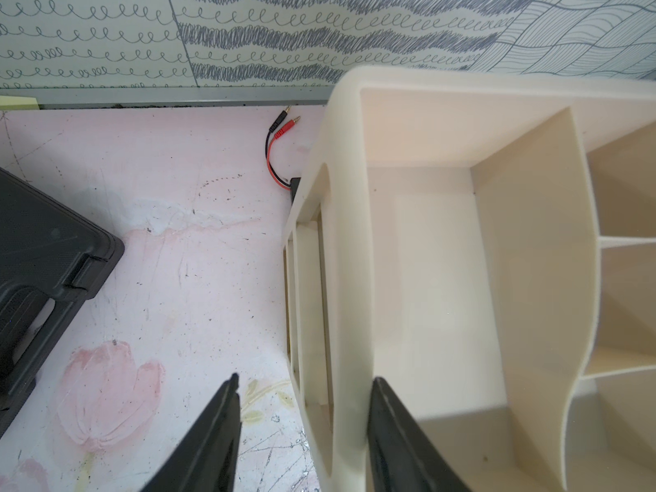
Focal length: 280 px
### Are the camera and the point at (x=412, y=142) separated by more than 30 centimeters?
no

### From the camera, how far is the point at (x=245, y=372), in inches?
Approximately 12.9 inches.

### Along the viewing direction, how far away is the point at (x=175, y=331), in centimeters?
Estimated at 31.7 centimeters.

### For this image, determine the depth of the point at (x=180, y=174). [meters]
It's roughly 0.341 meters from the lens.

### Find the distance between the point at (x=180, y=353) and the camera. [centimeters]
I'd estimate 31.5 centimeters.

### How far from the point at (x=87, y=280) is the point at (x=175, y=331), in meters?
Just about 0.104 meters.

